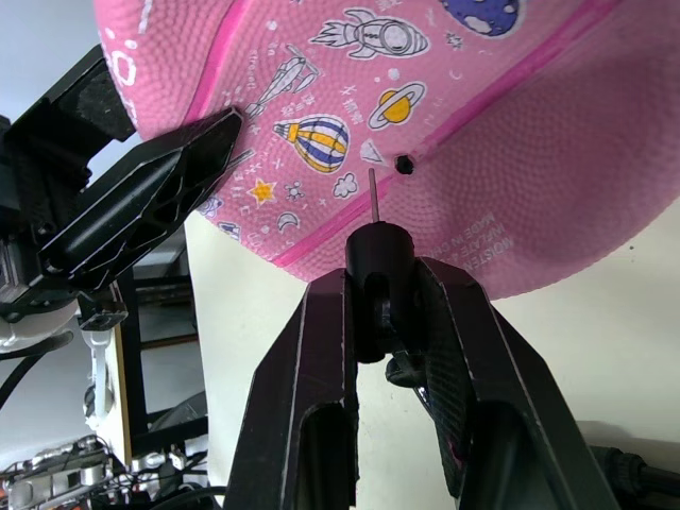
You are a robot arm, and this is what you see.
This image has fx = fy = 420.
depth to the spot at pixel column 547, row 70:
10.6 centimeters.
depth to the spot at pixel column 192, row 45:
10.4 centimeters.
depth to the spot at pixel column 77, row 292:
13.4 centimeters.
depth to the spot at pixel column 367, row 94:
12.2 centimeters.
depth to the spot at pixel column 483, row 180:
12.4 centimeters.
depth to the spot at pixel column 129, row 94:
11.4 centimeters.
